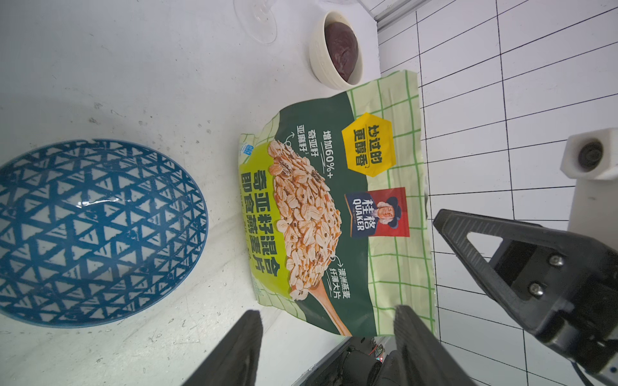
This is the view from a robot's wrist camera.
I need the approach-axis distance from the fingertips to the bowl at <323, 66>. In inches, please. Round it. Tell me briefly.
Looking down the gripper's axis, the fingertips are behind the bowl at <323, 66> by 13 inches.

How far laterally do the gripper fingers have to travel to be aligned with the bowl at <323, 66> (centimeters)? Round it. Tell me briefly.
The lateral offset of the bowl at <323, 66> from the gripper fingertips is 1 centimeter right.

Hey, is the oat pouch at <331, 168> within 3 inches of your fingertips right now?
No

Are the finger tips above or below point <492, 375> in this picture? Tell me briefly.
The finger tips appear above point <492, 375> in the picture.

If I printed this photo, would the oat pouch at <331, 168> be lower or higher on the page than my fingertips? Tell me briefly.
The oat pouch at <331, 168> is higher in the photo.

